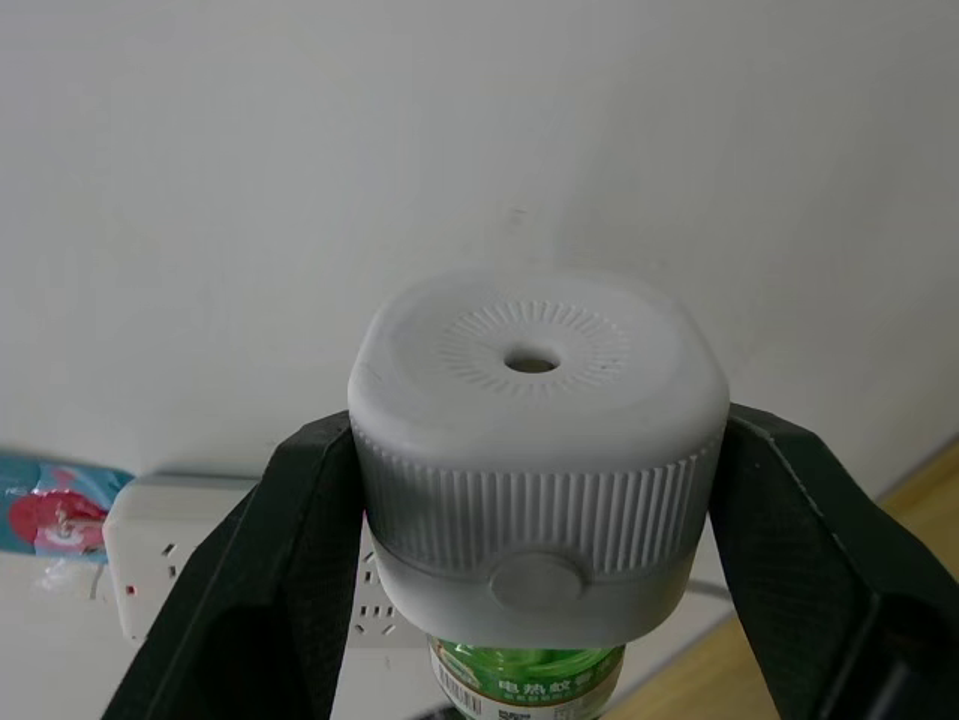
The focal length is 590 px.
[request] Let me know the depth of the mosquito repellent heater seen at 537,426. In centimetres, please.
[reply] 7.2
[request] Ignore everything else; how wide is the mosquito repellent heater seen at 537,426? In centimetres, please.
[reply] 4.8
